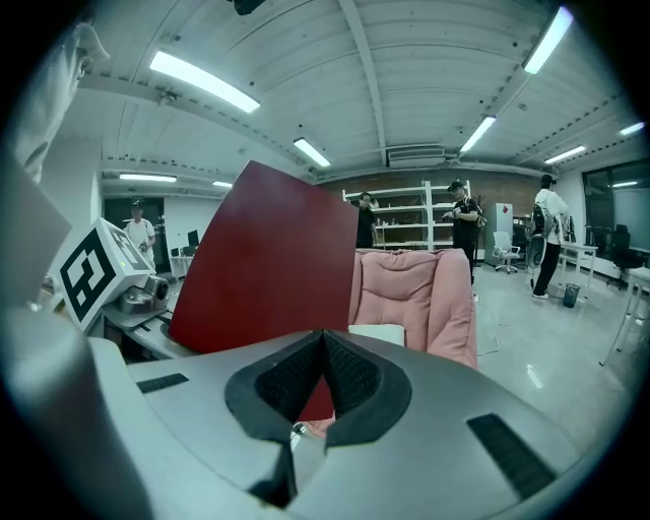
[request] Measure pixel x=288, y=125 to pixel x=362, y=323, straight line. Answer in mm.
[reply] Approximately 2980 mm.
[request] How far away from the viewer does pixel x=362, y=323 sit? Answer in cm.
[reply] 68.5 cm.
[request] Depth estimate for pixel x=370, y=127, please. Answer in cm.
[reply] That's 217.0 cm.
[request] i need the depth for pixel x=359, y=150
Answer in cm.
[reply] Pixel x=359, y=150 sits about 301.2 cm away.
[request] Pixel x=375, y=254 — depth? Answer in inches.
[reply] Maybe 31.2 in.
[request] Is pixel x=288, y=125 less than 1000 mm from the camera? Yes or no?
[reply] No.
